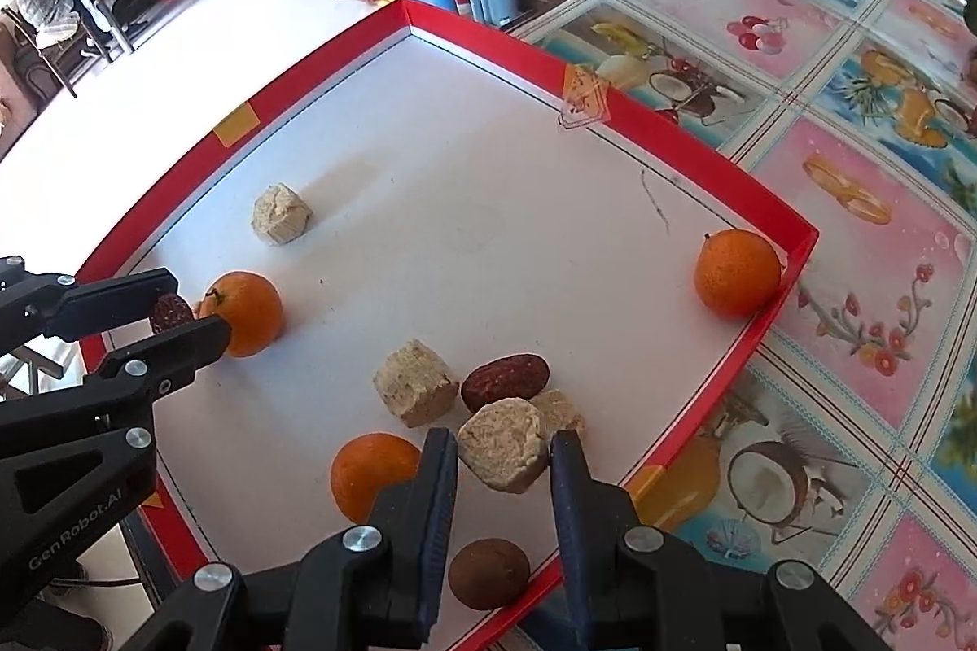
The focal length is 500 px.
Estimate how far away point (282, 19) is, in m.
1.883
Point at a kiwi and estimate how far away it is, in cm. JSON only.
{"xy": [488, 571], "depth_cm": 13.6}
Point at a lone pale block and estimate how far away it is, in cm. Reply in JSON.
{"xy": [281, 213], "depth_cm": 20.5}
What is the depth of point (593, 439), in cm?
16.9
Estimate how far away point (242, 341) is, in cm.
17.6
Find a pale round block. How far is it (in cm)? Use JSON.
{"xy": [505, 443], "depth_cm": 11.9}
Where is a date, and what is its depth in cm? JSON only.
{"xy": [506, 384], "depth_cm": 16.5}
